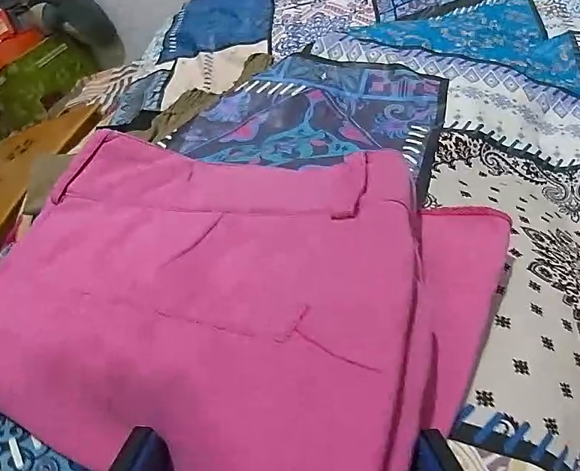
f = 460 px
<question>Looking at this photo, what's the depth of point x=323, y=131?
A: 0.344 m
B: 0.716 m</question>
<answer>A: 0.344 m</answer>
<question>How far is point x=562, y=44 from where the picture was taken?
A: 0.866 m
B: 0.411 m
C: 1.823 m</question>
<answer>B: 0.411 m</answer>
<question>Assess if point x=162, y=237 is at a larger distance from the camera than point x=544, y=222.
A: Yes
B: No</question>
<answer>B: No</answer>
